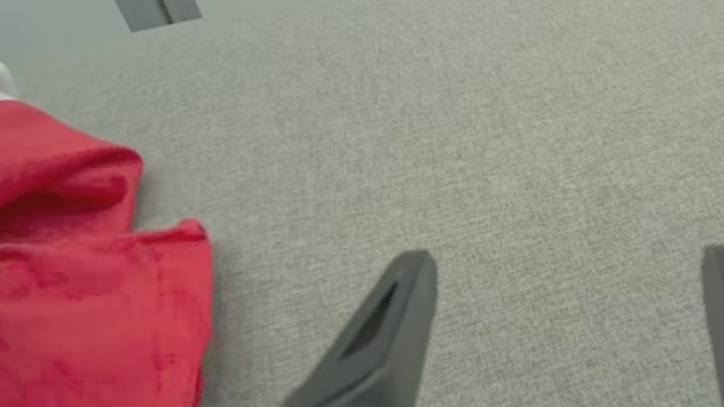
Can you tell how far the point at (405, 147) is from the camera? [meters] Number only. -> 0.292
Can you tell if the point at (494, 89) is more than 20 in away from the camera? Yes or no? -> no
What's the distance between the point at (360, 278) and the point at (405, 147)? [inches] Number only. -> 2.9
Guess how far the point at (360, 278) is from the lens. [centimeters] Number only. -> 24.0
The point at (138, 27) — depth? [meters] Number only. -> 0.818
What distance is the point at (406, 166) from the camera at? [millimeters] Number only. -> 282
